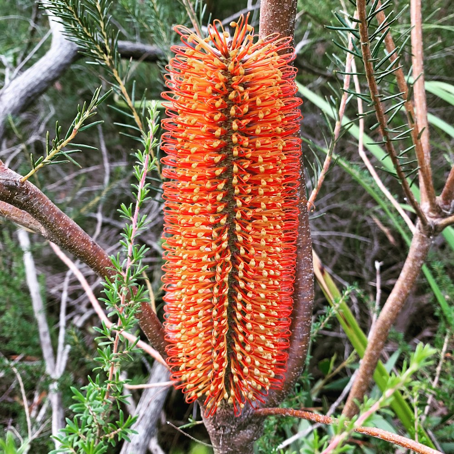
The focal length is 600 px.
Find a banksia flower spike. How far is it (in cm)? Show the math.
Location: (230, 214)
Endpoints: (227, 405), (233, 24)
Size in the image = sqrt((233 - 227)^2 + (405 - 24)^2) = 381 px
True size ≈ 17.7 cm
Distance from the camera = focal length * true size / size in the image = 600 * 17.7 / 381 = 27.9 cm
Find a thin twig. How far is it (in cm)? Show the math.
Location: (337, 122)
Endpoints: (308, 209), (356, 12)
Size in the image = sqrt((356 - 308)^2 + (209 - 12)^2) = 203 px
True size ≈ 10.9 cm
Distance from the camera = focal length * true size / size in the image = 600 * 10.9 / 203 = 32.2 cm
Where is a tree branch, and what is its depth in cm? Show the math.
Location: (388, 317)
Endpoints: (346, 415), (425, 231)
Size in the image = sqrt((425 - 346)^2 + (415 - 231)^2) = 200 px
True size ≈ 11.4 cm
Distance from the camera = focal length * true size / size in the image = 600 * 11.4 / 200 = 34.2 cm
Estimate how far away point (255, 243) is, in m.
0.28
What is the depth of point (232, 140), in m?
0.27
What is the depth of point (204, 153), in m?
0.27
